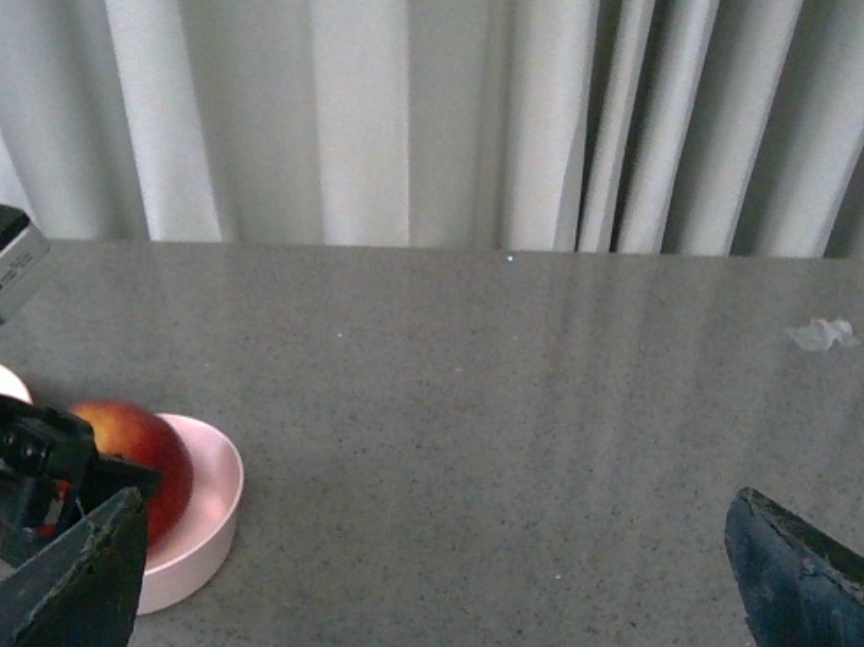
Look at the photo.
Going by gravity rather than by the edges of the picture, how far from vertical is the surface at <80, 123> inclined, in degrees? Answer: 5 deg.
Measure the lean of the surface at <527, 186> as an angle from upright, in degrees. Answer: 5 deg.
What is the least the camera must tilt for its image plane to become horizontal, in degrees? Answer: 59 deg.
